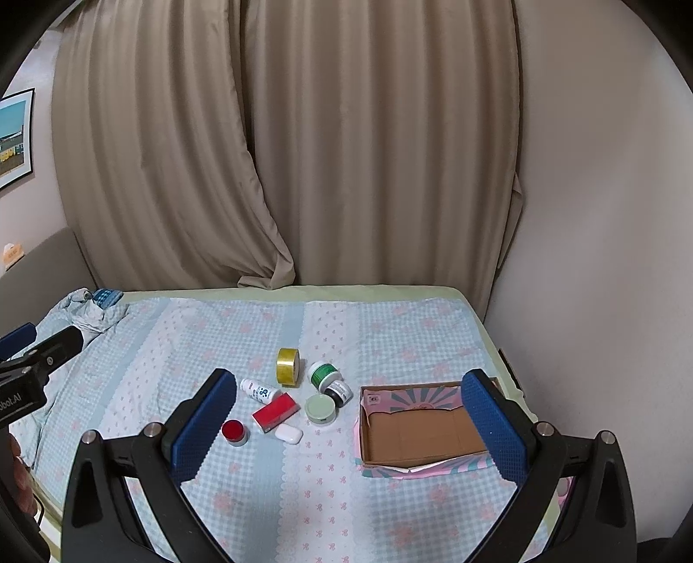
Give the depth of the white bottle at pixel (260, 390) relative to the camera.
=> 58.2 centimeters
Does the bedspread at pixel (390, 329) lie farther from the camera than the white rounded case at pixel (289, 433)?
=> yes
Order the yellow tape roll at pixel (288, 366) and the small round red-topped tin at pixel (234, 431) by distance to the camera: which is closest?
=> the small round red-topped tin
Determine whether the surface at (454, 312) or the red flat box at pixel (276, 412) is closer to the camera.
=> the red flat box at pixel (276, 412)
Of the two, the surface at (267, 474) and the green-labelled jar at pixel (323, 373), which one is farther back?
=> the green-labelled jar at pixel (323, 373)
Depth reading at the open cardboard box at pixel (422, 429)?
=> 51.4 centimeters
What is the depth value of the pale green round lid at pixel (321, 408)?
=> 56.0 centimeters
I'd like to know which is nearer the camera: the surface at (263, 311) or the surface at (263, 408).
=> the surface at (263, 408)
